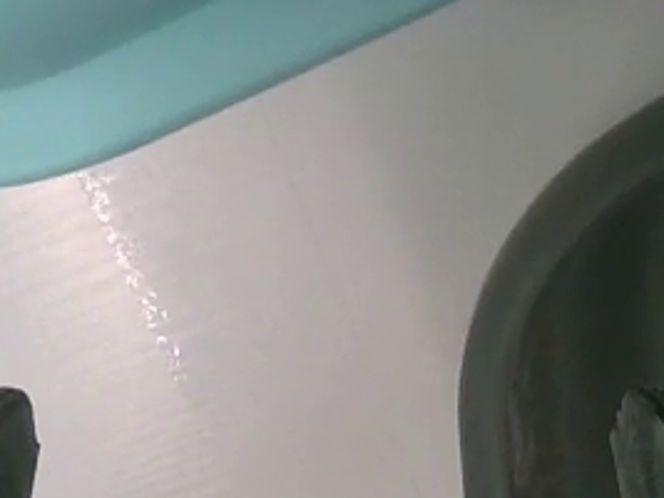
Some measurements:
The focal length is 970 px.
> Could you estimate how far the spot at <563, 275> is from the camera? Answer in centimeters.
17.0 centimeters
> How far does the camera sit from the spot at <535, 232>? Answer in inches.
6.4 inches
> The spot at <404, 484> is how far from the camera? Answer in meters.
0.249 meters
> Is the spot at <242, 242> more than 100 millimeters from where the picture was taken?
yes
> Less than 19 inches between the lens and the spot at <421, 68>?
yes
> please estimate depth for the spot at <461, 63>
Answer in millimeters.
215 millimeters
